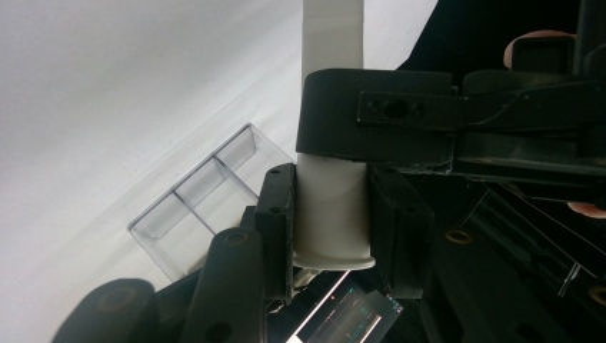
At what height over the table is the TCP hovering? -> 103 mm
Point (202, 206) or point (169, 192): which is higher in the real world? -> point (202, 206)
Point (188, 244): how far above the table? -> 42 mm
